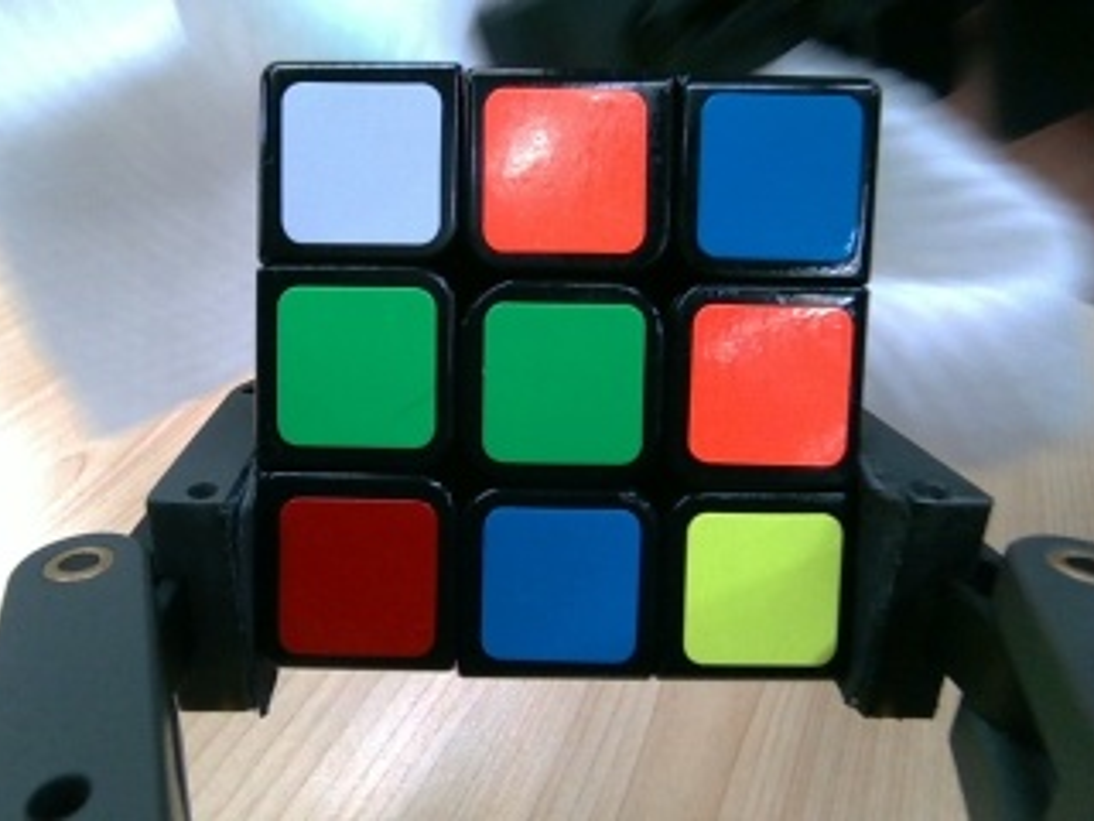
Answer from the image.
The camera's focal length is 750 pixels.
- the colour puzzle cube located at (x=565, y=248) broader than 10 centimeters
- no
